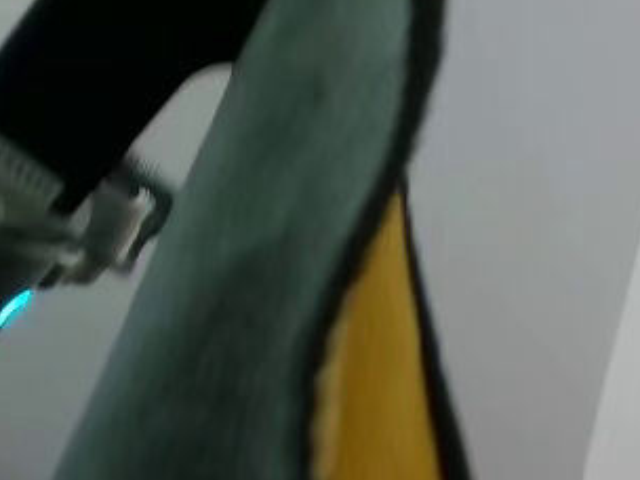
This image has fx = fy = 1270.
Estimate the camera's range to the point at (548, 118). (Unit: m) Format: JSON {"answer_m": 0.782}
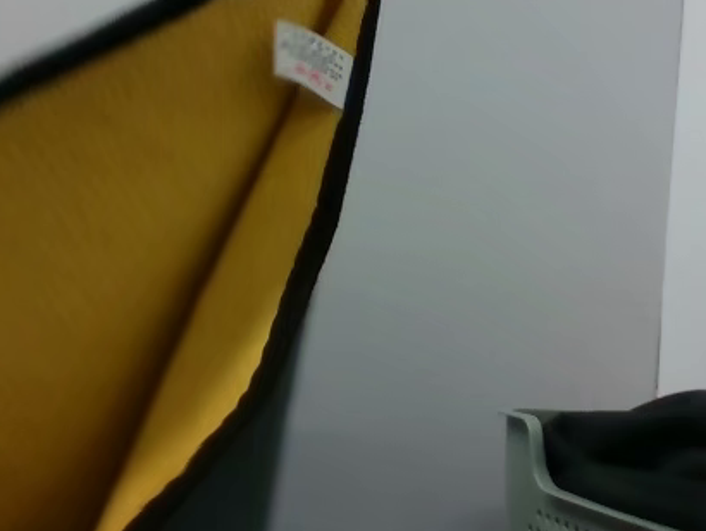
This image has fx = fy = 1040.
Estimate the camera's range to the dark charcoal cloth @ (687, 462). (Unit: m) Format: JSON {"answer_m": 0.510}
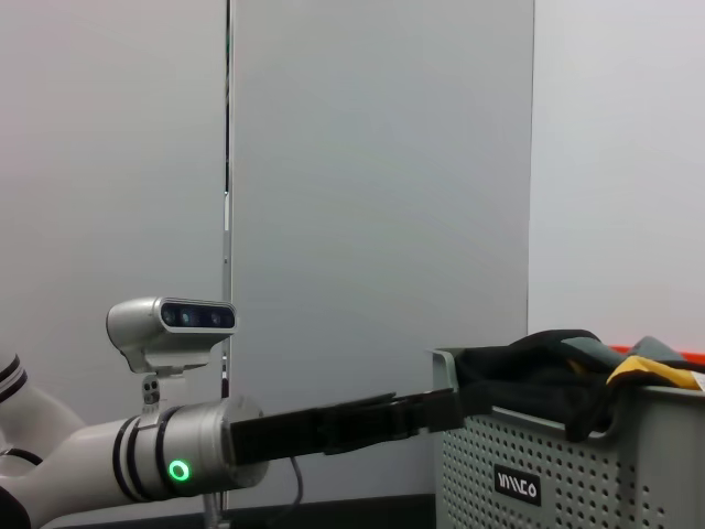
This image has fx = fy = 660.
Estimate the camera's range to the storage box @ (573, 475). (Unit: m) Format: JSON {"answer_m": 0.443}
